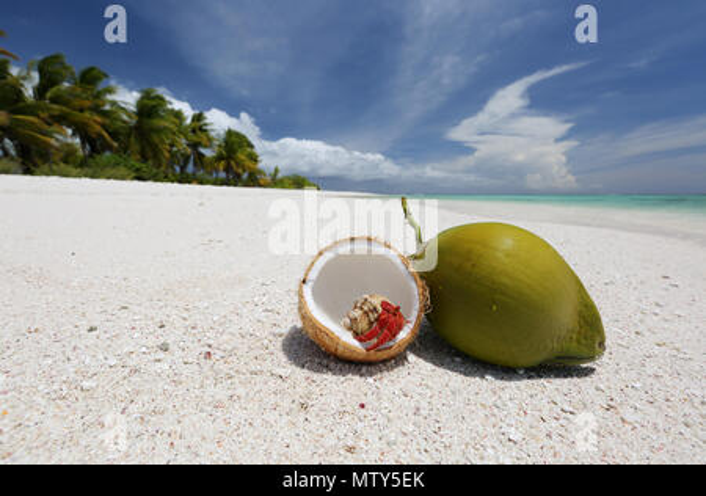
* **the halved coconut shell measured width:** 12.3 centimeters
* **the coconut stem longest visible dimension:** 5.8 centimeters
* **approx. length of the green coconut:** 20.9 centimeters
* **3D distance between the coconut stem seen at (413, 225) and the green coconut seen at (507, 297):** 11.8 centimeters
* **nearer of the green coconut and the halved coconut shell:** the green coconut
